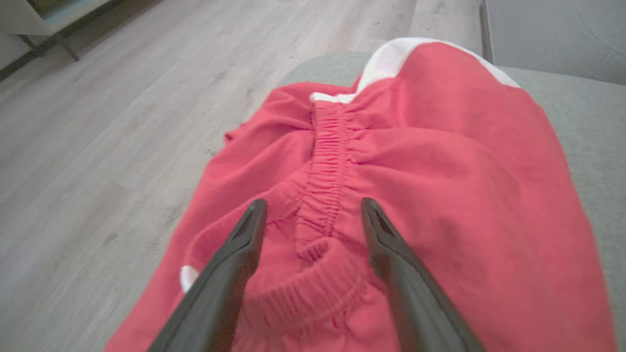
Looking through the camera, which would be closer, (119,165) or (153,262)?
(153,262)

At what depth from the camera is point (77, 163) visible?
731 mm

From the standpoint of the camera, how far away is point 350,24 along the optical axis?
43.54 inches

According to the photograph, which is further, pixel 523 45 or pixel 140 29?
pixel 140 29

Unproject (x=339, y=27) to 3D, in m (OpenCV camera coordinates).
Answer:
(0.123, -0.750, 1.101)

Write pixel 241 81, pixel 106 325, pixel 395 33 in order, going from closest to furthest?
pixel 106 325, pixel 241 81, pixel 395 33

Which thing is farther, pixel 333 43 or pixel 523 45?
pixel 333 43

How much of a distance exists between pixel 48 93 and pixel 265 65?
37.42 inches

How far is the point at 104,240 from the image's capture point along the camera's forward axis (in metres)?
0.585

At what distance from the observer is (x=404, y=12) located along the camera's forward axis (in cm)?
115.2

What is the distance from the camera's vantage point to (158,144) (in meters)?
0.752

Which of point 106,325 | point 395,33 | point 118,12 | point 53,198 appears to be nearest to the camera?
point 106,325

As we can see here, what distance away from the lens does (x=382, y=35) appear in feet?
3.389

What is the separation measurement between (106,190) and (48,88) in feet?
2.579

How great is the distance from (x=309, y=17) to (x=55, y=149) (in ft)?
3.894

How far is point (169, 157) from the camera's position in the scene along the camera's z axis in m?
0.720

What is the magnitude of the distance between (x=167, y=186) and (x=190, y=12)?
1.185 meters

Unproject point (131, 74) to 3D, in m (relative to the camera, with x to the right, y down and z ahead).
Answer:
(-0.774, -0.484, 0.987)

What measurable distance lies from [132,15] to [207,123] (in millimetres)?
1183

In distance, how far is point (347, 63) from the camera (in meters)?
0.299

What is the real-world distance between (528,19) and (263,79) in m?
0.791

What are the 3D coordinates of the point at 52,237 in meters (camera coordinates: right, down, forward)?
(-0.689, 0.133, 0.595)

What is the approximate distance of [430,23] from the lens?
1.086 metres
